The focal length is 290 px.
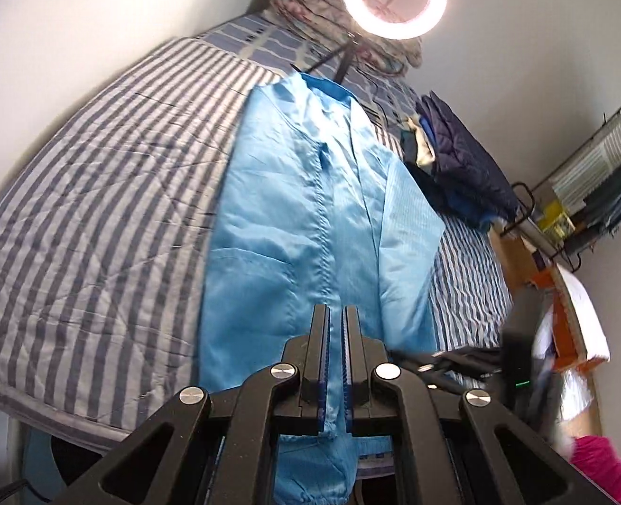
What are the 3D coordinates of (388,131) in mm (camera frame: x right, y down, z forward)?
(223, -350, 780)

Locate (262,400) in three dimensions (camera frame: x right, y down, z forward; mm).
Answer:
(-13, 38, 67)

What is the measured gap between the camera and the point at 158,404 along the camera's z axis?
19.2 centimetres

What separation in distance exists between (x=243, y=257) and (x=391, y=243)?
245 millimetres

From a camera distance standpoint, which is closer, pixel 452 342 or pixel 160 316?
pixel 160 316

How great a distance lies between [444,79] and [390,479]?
76.66 inches

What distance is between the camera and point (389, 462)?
250 mm

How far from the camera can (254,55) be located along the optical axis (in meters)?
0.663

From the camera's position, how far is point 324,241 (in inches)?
14.49

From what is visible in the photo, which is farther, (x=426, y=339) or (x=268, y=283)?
(x=426, y=339)

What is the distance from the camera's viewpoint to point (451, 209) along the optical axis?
63.5 cm

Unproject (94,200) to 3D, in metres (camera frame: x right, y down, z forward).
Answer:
(-0.231, -0.052, 0.246)

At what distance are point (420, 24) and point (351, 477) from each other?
88.9 centimetres

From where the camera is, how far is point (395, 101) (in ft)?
3.594

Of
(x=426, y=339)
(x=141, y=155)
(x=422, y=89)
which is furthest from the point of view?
(x=422, y=89)

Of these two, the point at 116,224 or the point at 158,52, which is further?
the point at 158,52

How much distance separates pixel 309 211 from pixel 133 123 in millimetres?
277

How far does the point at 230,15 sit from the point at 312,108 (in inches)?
25.34

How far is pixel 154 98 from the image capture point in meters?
0.364

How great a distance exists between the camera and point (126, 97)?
13.16 inches

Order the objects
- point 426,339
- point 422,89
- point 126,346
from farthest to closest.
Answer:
point 422,89, point 426,339, point 126,346

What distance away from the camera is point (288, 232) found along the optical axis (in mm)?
351

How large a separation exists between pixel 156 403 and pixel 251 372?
91 mm
